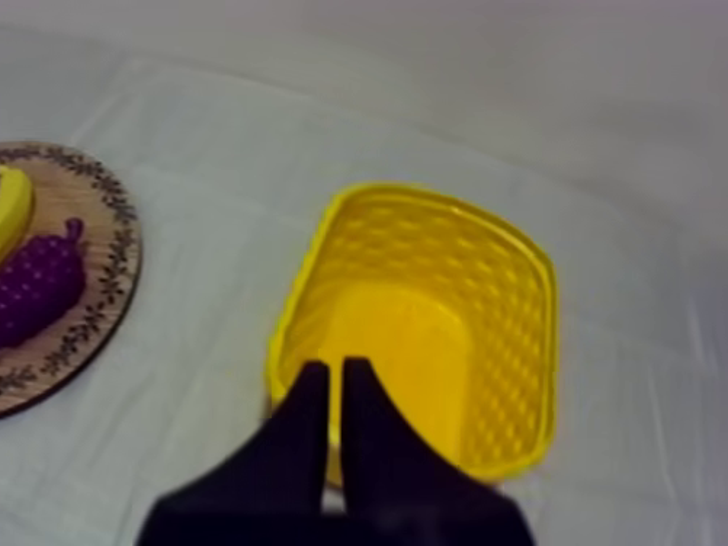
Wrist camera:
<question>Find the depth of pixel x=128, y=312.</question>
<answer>42.5 centimetres</answer>
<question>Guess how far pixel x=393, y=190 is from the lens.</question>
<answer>42.0 centimetres</answer>
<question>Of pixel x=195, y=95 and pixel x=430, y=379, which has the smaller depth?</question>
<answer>pixel x=430, y=379</answer>
